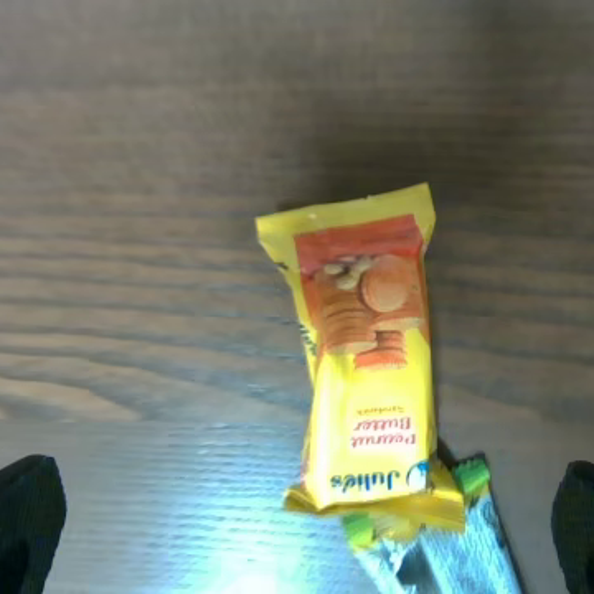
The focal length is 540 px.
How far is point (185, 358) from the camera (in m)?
0.22
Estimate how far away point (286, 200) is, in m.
0.22
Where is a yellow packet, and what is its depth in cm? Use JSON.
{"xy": [345, 246], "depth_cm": 19.0}
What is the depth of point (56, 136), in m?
0.23
